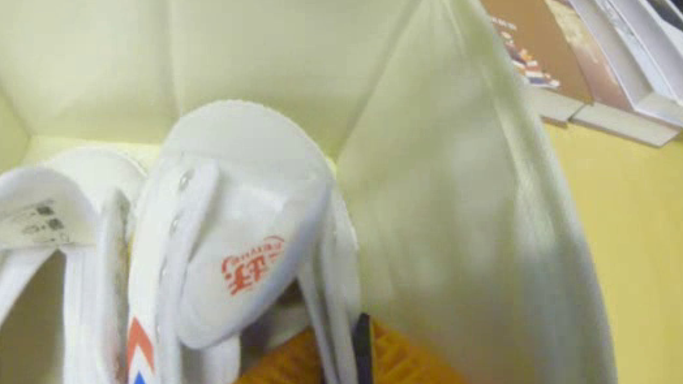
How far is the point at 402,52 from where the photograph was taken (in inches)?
6.57

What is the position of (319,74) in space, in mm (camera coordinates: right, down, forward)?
(-10, -61, 188)

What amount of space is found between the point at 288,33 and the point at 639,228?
38.1 centimetres

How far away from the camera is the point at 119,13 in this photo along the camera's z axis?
14.5cm

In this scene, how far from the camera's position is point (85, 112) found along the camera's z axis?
0.199 m

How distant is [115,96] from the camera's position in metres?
0.191

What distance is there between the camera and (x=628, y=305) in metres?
0.297

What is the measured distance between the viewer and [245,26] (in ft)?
0.522

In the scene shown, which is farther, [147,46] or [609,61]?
[609,61]

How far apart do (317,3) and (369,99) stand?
0.217 ft

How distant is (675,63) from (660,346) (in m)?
0.341

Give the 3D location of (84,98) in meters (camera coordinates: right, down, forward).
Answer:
(-0.135, -0.054, 0.189)

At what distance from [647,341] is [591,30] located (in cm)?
41.0

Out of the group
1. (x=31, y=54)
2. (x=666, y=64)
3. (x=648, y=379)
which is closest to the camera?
(x=31, y=54)

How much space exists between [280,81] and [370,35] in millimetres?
50

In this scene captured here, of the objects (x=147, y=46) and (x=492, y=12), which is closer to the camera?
(x=147, y=46)

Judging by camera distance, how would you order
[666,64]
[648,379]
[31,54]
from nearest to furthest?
[31,54]
[648,379]
[666,64]

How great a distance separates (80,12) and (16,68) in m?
0.061

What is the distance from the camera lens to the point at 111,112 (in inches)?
7.97

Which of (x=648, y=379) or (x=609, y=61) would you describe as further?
(x=609, y=61)

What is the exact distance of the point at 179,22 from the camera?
154 millimetres

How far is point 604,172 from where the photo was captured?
1.192ft

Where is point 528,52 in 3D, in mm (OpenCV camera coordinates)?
(173, -146, 349)
